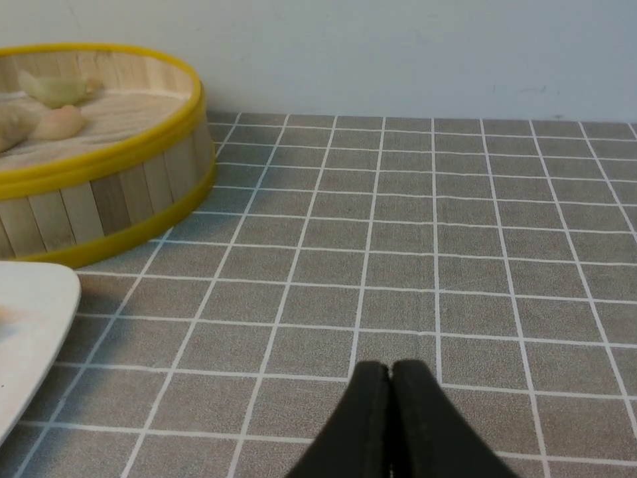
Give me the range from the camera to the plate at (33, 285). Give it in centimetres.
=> 36.4
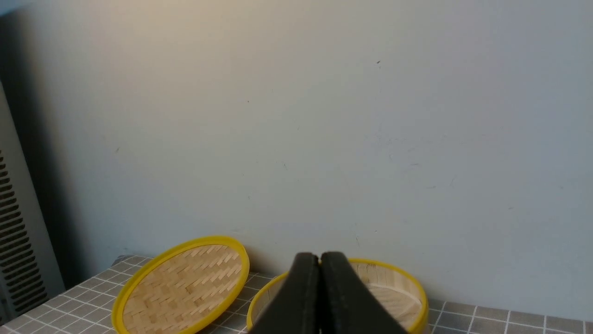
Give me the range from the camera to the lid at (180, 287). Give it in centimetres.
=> 85.6
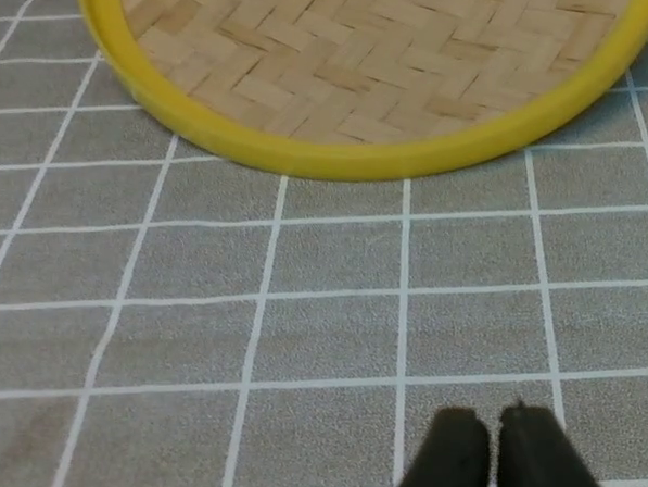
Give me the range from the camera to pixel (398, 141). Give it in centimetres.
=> 38.0
